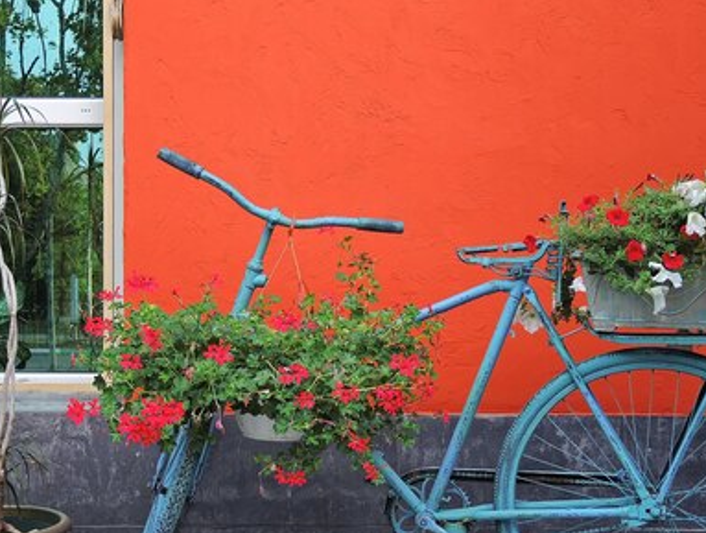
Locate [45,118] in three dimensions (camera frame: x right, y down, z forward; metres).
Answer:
(-1.06, -0.51, 4.48)

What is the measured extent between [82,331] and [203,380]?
1289mm

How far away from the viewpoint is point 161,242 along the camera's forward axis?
167 inches

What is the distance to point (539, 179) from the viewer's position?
4.29 metres

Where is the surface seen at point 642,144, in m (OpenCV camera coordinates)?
(0.93, -0.39, 4.29)

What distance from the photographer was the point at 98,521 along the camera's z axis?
4.24 metres

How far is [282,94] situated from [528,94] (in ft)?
2.60

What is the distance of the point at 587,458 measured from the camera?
167 inches

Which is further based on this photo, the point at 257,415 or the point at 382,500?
the point at 382,500

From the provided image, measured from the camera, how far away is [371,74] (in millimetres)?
4280

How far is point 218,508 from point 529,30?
1845mm

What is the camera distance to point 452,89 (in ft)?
14.1

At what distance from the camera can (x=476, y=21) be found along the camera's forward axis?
4.28 m

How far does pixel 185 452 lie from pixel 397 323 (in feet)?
2.24

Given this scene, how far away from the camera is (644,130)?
4.29m

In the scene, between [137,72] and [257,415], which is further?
[137,72]

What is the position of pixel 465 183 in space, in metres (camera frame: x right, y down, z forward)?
(0.36, -0.27, 4.29)

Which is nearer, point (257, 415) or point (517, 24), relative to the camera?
point (257, 415)

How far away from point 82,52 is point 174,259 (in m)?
0.84

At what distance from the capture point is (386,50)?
4276mm

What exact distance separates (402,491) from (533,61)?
151cm
